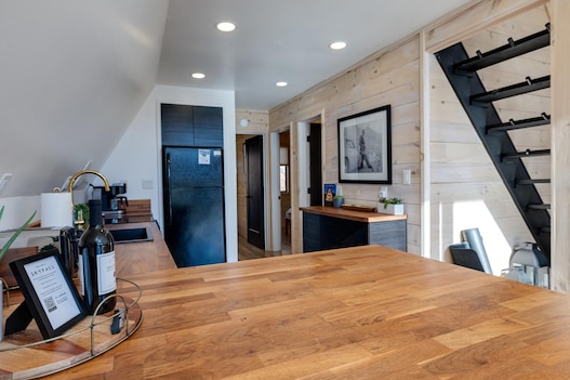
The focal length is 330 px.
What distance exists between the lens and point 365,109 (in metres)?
3.51

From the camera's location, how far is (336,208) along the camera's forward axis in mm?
3751

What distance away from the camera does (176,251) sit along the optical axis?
13.8ft

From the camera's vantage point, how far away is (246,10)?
2.40 meters

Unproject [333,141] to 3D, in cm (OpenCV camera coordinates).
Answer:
(58, -58, 405)

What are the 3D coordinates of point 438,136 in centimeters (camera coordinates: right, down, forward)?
(127, -44, 282)

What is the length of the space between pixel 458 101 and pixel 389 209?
1.08 m

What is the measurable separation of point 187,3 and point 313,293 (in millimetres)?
2163

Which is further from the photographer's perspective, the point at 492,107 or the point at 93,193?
the point at 93,193

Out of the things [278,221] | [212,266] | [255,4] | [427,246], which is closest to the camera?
[212,266]

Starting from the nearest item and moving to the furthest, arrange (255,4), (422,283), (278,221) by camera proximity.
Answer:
(422,283), (255,4), (278,221)

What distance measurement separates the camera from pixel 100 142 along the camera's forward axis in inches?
117

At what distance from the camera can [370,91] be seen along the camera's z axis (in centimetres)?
343

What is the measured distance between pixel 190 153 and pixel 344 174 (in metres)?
1.98

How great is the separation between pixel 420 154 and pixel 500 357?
7.78 feet

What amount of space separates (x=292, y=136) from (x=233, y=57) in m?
1.97

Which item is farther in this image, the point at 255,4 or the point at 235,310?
the point at 255,4

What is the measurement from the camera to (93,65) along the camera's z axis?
5.30 feet

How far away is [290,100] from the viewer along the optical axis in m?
5.12

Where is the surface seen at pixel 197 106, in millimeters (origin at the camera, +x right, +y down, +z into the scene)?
(-1162, -1100, 4398)

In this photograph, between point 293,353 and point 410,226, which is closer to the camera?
point 293,353

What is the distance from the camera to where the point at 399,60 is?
3.06 metres

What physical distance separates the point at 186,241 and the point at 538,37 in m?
3.88
